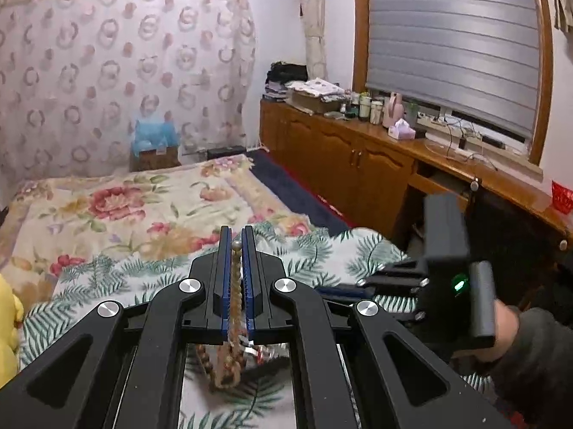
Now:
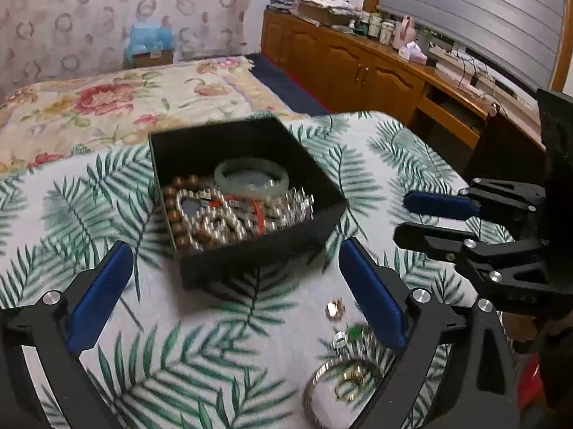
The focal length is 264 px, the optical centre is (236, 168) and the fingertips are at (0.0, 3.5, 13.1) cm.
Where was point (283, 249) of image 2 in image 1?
[273, 366]
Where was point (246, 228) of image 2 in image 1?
[251, 360]
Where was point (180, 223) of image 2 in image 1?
[204, 351]
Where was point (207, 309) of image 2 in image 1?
[225, 403]
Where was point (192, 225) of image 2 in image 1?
[214, 356]
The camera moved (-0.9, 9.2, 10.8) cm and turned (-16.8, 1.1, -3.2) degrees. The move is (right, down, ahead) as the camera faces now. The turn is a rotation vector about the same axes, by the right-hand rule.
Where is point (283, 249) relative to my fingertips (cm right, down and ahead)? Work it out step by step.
Match in image 1: (273, 366)
Lens distortion: too large to triangulate
Estimated depth ~ 18.3 cm
Right of the camera ~ 3.4 cm
Down from the camera ~ 5.9 cm
Offset = (right, down, depth) - fingertips = (3.4, 5.9, 18.3) - (0.0, 3.5, 13.1) = (3.4, 2.4, 5.2) cm
Between the fingers? no
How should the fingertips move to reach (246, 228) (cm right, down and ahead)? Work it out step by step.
Match in image 1: (251, 360)
Lens distortion: too large to triangulate
Estimated depth ~ 20.2 cm
Right of the camera = (x - centre x) * depth / focal length = (246 - 236) * 20.2 / 264 = 0.8 cm
Down from the camera = (y - centre y) * depth / focal length = (228 - 168) * 20.2 / 264 = 4.6 cm
Offset = (right, down, depth) - fingertips = (0.8, 4.6, 20.2) - (0.0, 3.5, 13.1) = (0.8, 1.1, 7.1) cm
Between the fingers? no
